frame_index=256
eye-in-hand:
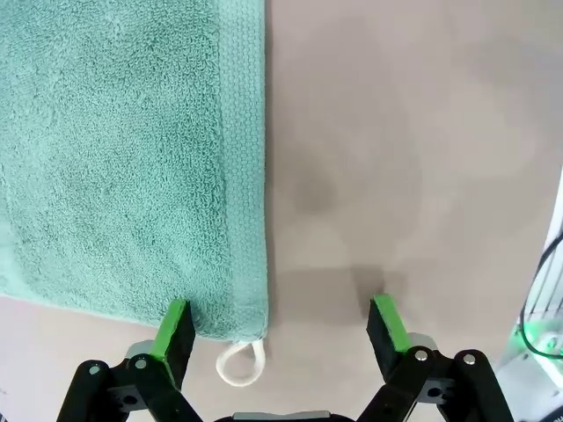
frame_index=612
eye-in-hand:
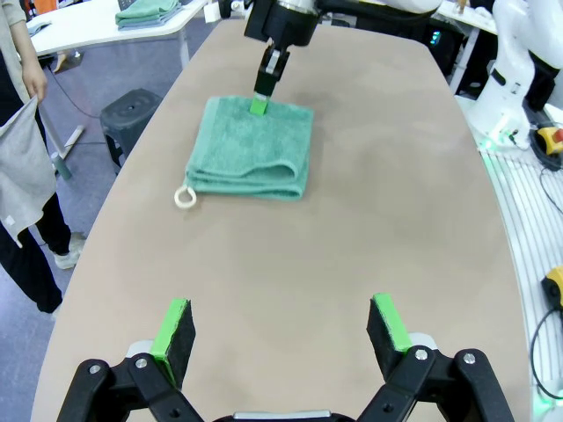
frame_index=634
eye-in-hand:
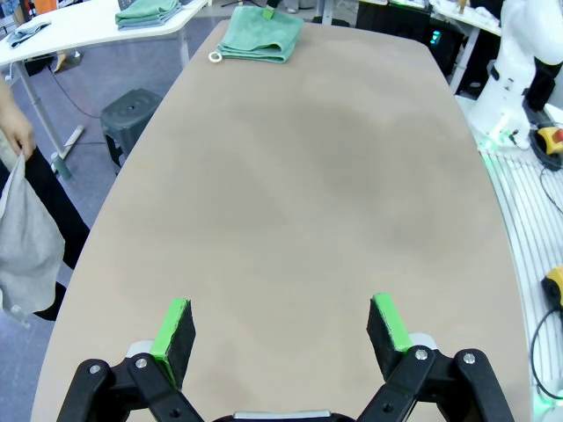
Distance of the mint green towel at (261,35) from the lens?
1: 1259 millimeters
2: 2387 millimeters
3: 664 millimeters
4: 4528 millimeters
3: 664 millimeters

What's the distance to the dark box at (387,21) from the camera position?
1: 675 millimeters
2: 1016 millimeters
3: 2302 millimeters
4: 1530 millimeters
4: 1530 millimeters

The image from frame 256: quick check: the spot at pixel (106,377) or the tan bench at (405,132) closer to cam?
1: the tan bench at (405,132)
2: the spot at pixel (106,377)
2: the spot at pixel (106,377)

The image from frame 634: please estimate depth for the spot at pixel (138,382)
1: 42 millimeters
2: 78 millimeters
2: 78 millimeters

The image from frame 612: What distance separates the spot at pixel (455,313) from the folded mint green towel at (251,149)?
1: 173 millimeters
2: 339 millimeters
2: 339 millimeters

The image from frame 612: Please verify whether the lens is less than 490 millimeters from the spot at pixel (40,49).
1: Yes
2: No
2: No

